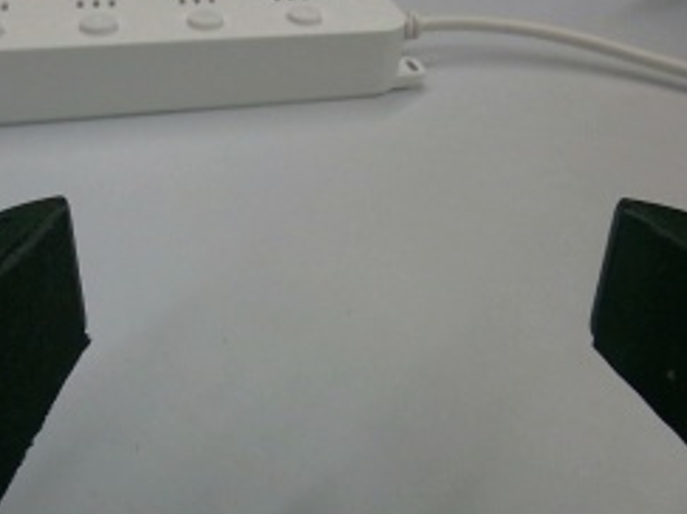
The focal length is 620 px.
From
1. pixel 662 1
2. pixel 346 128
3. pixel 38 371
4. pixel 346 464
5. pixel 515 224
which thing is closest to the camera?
pixel 38 371

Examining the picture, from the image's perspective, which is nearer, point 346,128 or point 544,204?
point 544,204

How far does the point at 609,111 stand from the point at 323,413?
216 millimetres

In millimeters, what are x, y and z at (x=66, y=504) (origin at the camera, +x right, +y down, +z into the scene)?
(-62, 55, 132)

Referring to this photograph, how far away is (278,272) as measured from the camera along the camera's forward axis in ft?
0.634

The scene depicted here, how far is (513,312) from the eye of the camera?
19.3 centimetres

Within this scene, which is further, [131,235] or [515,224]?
[515,224]

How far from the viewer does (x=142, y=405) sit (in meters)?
0.153

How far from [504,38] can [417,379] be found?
0.792 feet

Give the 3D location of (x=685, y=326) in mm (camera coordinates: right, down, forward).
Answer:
(45, 9, 84)

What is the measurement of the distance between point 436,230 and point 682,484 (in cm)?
10.2

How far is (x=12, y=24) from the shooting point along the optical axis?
226 mm

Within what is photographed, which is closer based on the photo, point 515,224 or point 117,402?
point 117,402

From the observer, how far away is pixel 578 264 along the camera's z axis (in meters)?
0.213

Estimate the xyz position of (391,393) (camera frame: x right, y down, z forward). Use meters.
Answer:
(0.012, 0.037, 0.165)

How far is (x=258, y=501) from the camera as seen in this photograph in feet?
0.456

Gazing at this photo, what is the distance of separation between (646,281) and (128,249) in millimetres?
151

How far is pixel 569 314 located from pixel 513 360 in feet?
0.095

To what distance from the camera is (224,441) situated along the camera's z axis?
149mm

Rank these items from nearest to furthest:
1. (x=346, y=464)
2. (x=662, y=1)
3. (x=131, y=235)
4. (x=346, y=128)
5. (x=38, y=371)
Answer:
(x=38, y=371), (x=346, y=464), (x=131, y=235), (x=346, y=128), (x=662, y=1)

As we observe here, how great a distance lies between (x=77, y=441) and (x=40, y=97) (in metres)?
0.146

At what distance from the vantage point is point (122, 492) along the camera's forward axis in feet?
0.446

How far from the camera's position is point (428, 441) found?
15.6cm
